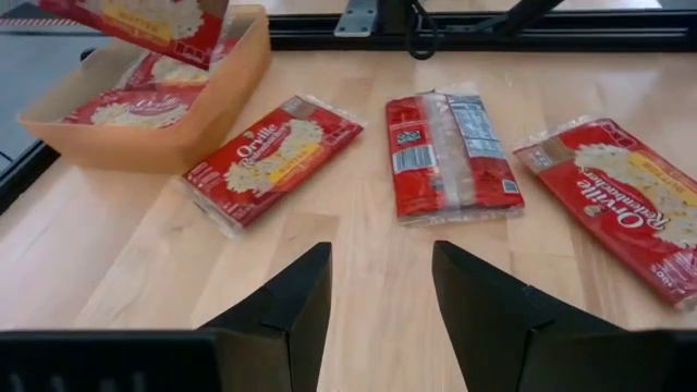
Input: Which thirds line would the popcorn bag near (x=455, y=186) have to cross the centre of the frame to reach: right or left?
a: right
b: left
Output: b
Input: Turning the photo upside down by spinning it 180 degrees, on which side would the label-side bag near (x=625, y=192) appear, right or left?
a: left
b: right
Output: a
